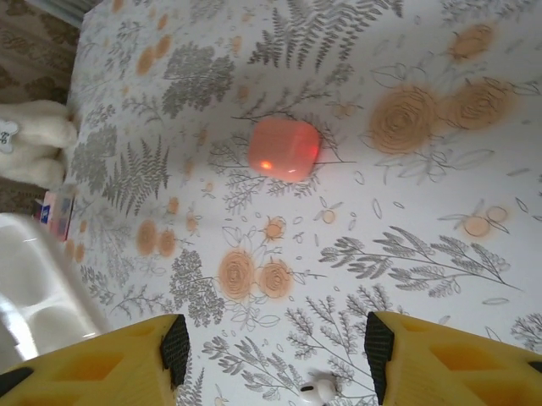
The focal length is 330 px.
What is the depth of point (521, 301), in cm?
15.8
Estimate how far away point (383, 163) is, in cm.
21.2
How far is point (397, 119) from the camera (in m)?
0.210
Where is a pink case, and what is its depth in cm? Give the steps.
Position in the image: (284, 145)
Edges: (275, 177), (292, 121)
Apparent size = √((292 − 275)² + (177 − 121)²) = 59 px
True size ≈ 4.2 cm
Distance from the camera = focal length × true size ÷ apparent size = 330 × 4.2 ÷ 59 = 23.5 cm
